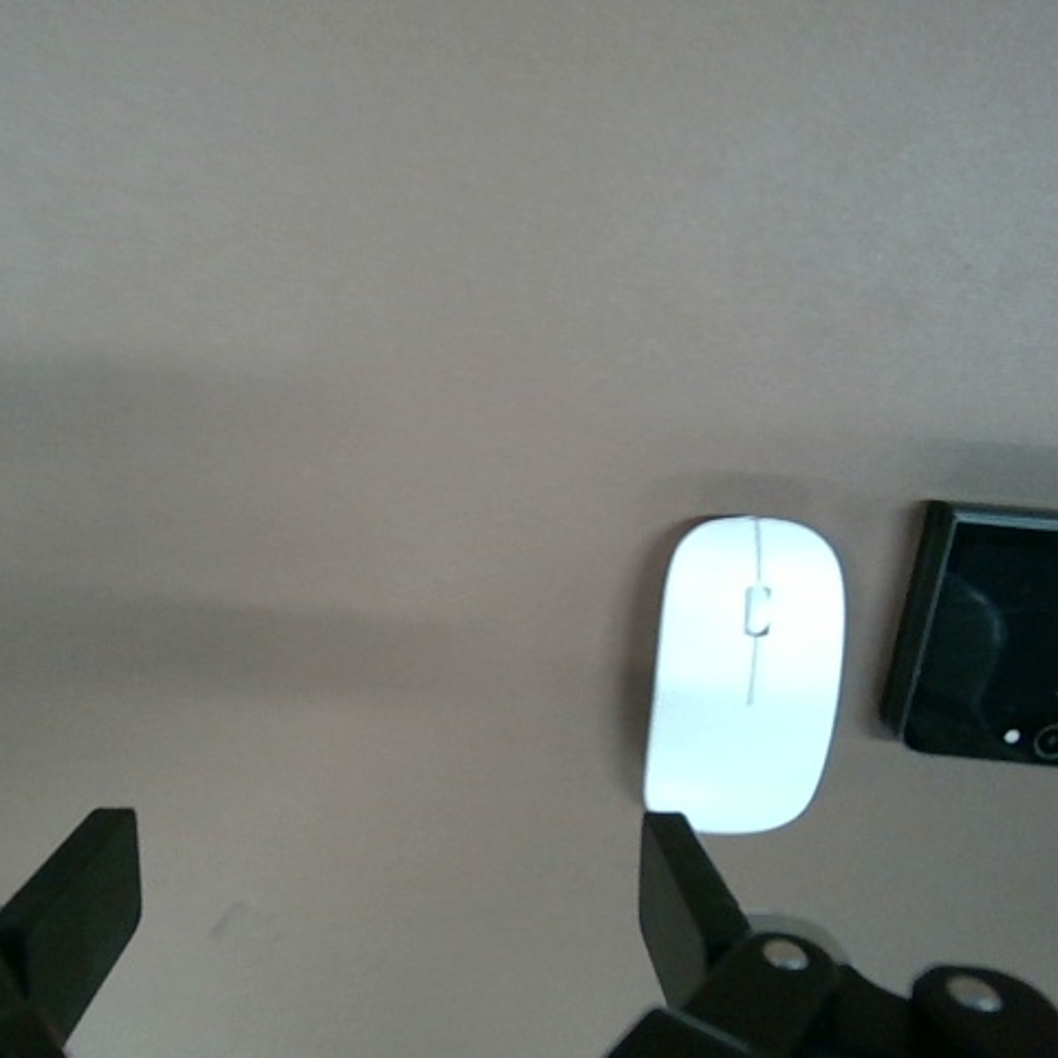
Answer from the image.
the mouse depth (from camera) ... 26cm
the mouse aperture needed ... 6cm
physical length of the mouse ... 11cm
